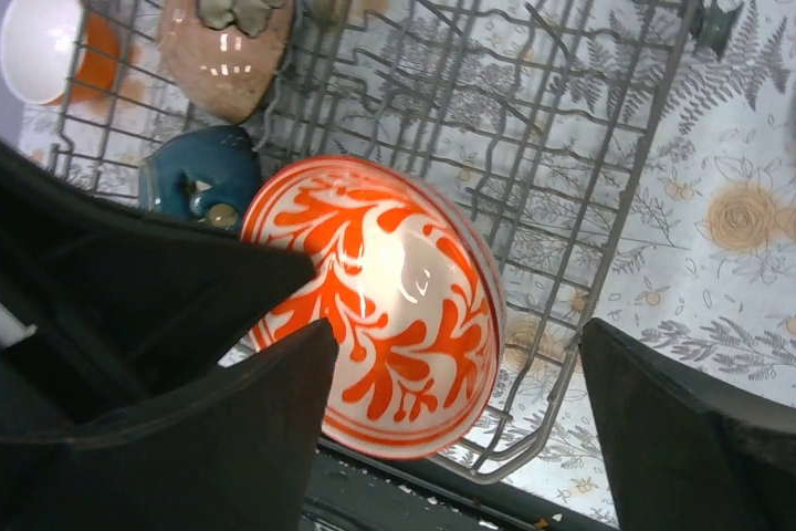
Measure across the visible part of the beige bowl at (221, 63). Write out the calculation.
Real size ~ 8.1 cm
Opposite edges: (165, 62), (279, 62)
Apparent size = 279 - 165 = 114 px
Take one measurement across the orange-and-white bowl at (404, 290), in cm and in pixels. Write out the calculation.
Real size ~ 11.2 cm
Opposite edges: (274, 177), (475, 422)
Apparent size = sqrt((475 - 274)**2 + (422 - 177)**2) = 317 px
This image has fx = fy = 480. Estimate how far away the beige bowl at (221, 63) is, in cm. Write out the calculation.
Depth = focal length * real size / apparent size = 480 * 8.1 / 114 = 34.1 cm
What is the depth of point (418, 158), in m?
0.389
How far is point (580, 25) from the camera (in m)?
0.347
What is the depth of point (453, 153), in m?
0.379
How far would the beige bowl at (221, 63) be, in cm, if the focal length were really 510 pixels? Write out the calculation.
Depth = focal length * real size / apparent size = 510 * 8.1 / 114 = 36.2 cm
